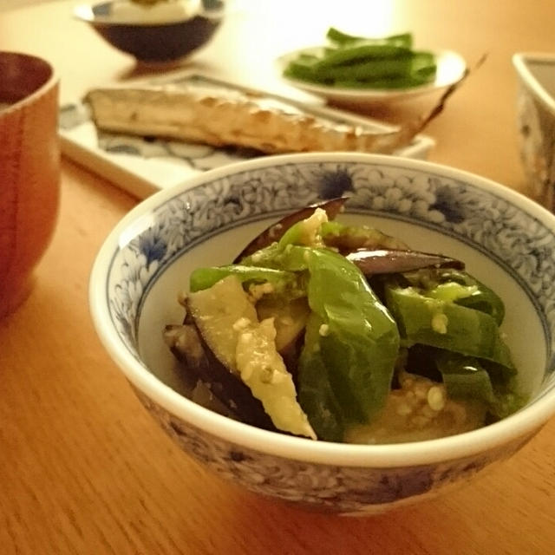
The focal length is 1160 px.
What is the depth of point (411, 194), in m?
0.419
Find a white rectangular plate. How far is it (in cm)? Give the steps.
Pixel: (179, 156)
Endpoints: (64, 153), (428, 138)
Apparent size = √((428 - 64)² + (153 - 138)²) = 364 px
Physical size ≈ 17.4 cm
Distance from the camera = focal length × physical size / apparent size = 1160 × 17.4 / 364 = 55.5 cm
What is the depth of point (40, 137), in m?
0.424
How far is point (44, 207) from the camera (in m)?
0.436
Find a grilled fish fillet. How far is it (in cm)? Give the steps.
Pixel: (240, 119)
Endpoints: (87, 101), (422, 129)
Apparent size = √((422 - 87)² + (129 - 101)²) = 336 px
Physical size ≈ 16.2 cm
Distance from the camera = focal length × physical size / apparent size = 1160 × 16.2 / 336 = 55.9 cm
